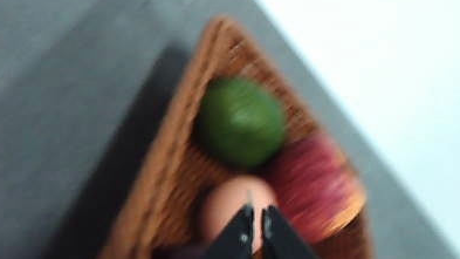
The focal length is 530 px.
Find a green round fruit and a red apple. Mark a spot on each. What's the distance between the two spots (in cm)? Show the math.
Green round fruit: at (241, 118), depth ≈ 34.8 cm
Red apple: at (315, 184), depth ≈ 36.3 cm
Difference in the image plane ≈ 6.8 cm
Depth difference = 36.3 − 34.8 = 1.5 cm
Straight-line distance = √(difference in the image plane² + depth difference²) = √(6.8² + 1.5²) = 7.0 cm
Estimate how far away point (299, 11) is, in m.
0.757
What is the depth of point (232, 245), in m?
0.104
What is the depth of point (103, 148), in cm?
30.1
